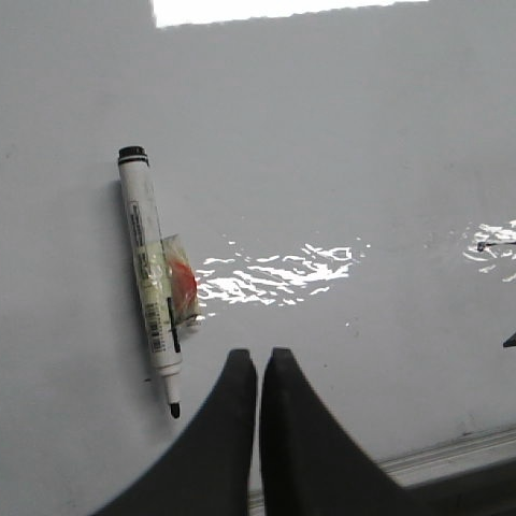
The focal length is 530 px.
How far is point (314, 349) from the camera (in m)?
0.301
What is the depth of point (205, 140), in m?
0.301
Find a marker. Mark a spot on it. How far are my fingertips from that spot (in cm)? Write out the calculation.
Where the fingertips would meet: pixel (258, 387), depth ~ 11.6 cm
Marker: pixel (153, 278), depth ~ 26.2 cm
Ahead = object depth - fingertip depth = 26.2 - 11.6 = 14.6 cm
Right of the fingertips ~ -5.2 cm
Down from the fingertips ~ -1.2 cm
Straight-line distance = sqrt(ahead**2 + right**2 + down**2) = sqrt(14.6**2 + (-5.2)**2 + (-1.2)**2) = 15.5 cm
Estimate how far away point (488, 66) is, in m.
0.342
